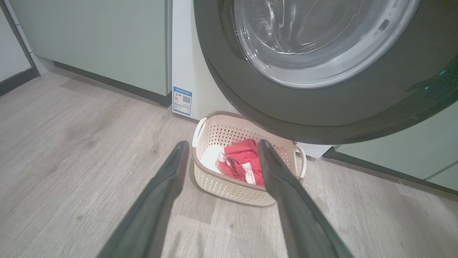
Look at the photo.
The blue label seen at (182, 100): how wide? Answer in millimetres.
Something like 73 millimetres.
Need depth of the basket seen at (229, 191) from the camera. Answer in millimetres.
Approximately 461 millimetres.
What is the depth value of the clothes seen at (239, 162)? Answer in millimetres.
It's roughly 488 millimetres from the lens.
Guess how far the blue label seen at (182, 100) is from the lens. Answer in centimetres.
63.6 centimetres or so.
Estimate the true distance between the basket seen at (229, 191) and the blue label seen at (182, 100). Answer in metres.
Roughly 0.369 metres in a straight line.
